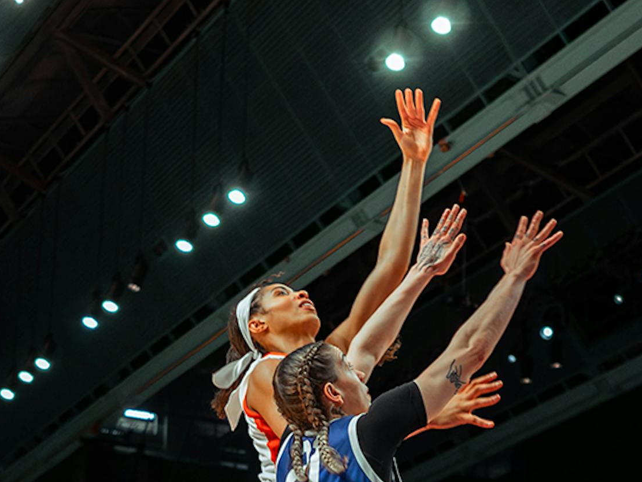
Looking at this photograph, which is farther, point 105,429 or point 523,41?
point 105,429

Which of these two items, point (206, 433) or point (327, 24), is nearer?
point (327, 24)

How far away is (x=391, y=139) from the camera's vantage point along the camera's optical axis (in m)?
13.7

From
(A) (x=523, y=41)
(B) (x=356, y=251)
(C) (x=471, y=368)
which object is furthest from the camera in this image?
(B) (x=356, y=251)

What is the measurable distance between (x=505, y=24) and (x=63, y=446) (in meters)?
9.98

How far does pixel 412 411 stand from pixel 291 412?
0.42m

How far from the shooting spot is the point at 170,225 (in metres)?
15.6

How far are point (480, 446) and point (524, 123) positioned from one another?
304 inches

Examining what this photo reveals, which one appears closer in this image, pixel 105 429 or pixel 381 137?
pixel 381 137

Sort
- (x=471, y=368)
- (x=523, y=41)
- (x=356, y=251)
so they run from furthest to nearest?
(x=356, y=251)
(x=523, y=41)
(x=471, y=368)

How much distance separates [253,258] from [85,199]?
2.57 m

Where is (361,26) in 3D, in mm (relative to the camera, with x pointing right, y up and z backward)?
(376, 2002, -13228)

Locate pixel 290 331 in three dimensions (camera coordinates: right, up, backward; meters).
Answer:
(-0.11, -0.33, -5.12)

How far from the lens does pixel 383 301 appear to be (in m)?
5.11

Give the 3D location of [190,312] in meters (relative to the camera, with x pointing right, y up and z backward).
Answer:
(-1.54, -0.85, -16.71)

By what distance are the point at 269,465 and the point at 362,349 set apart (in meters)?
0.69

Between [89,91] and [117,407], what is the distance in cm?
451

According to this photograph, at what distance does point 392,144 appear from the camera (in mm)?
13783

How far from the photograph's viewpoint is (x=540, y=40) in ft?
41.0

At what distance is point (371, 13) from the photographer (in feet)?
42.9

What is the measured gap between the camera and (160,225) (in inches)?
620

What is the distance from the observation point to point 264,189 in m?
15.0

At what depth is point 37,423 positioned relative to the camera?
19.5 meters
